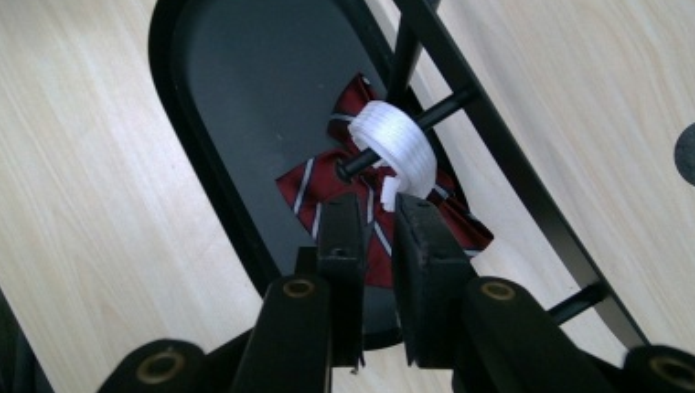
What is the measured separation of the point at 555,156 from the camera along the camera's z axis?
0.286 m

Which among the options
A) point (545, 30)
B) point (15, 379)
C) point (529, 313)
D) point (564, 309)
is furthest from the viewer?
point (15, 379)

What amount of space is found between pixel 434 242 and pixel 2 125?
0.369 m

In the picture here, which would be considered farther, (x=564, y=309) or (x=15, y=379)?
(x=15, y=379)

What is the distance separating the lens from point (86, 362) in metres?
0.302

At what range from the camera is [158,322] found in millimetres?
299

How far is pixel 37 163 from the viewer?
30.0 cm

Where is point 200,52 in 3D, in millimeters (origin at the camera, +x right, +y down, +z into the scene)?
(-109, -107, 290)

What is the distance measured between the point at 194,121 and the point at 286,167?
7.7 centimetres

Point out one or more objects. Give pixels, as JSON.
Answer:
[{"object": "red striped bow tie", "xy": [308, 189]}]

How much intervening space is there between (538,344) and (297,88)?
0.259m

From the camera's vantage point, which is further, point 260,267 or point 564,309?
point 260,267

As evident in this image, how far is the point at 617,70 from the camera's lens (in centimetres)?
28.3

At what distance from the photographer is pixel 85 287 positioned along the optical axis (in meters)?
0.301

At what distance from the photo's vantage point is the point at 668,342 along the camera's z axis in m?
0.286

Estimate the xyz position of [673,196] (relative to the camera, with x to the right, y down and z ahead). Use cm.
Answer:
(22.9, 0.0, 28.4)

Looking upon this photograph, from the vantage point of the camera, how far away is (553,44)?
0.932 ft
